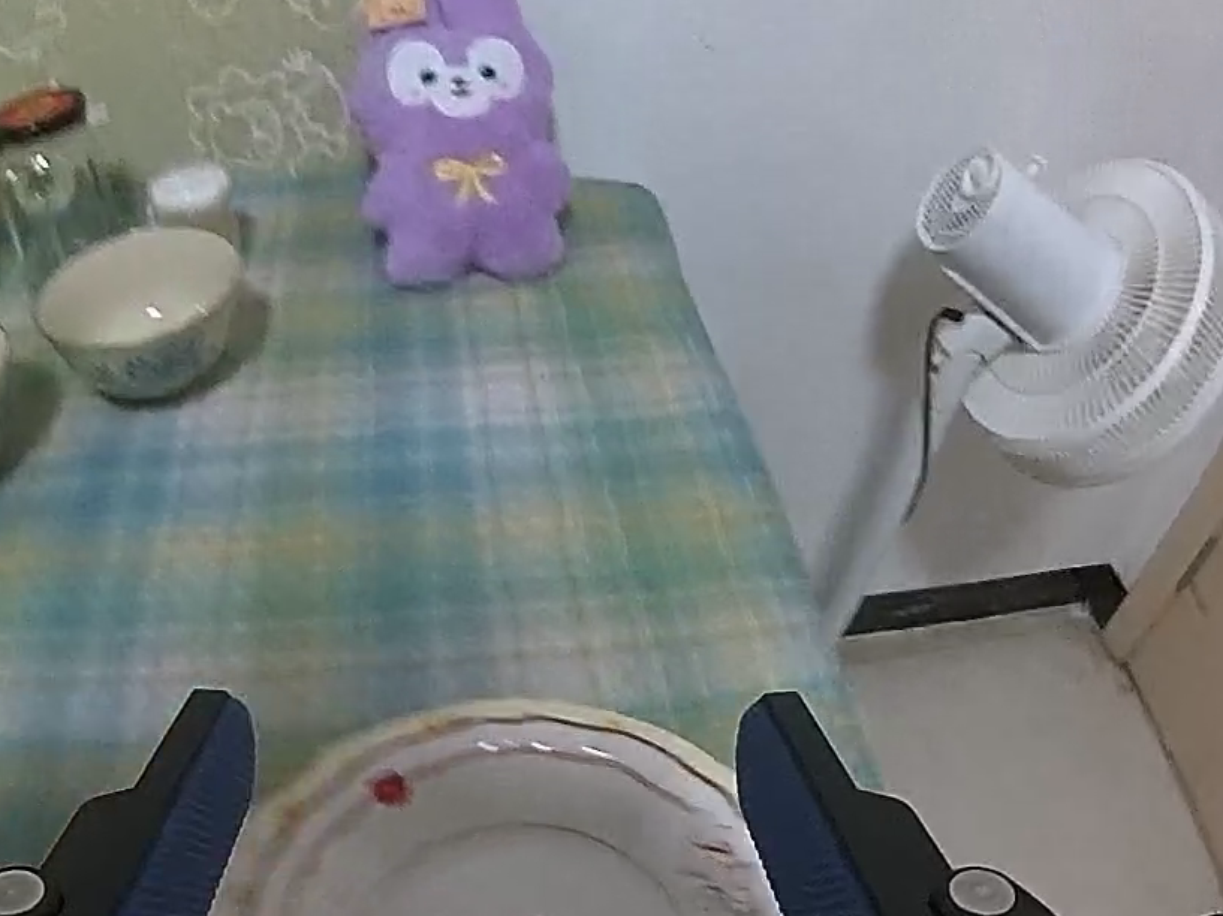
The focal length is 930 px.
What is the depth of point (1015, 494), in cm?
107.6
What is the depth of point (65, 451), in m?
0.492
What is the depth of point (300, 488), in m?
0.470
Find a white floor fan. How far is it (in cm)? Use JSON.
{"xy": [1100, 342], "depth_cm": 58.4}
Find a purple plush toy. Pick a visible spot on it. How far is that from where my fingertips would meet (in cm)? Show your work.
Where the fingertips would meet: pixel (500, 726), depth ≈ 12.9 cm
Purple plush toy: pixel (452, 111), depth ≈ 56.0 cm
Forward = object depth − fingertip depth = 56.0 − 12.9 = 43.1 cm
Right of the fingertips ≈ -2.6 cm
Down from the fingertips ≈ -26.7 cm
Distance = √(forward² + right² + down²) = √(43.1² + (-2.6)² + (-26.7)²) = 50.8 cm
